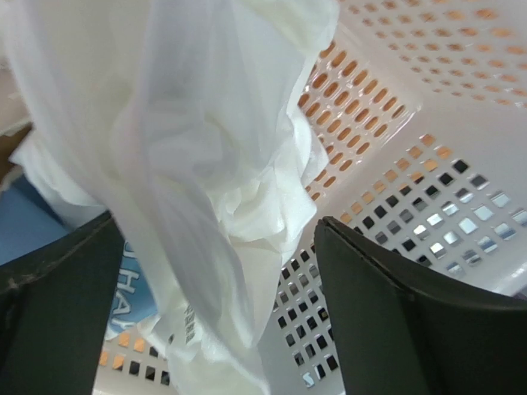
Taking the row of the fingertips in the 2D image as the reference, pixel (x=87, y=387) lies below it.
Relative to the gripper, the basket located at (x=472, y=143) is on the right.
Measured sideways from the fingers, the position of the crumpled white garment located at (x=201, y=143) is 0.5 centimeters left.
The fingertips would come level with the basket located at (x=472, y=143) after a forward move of 7.0 centimeters.
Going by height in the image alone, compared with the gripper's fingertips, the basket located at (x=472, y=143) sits higher.
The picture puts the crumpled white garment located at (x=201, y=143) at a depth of 12.5 centimeters.
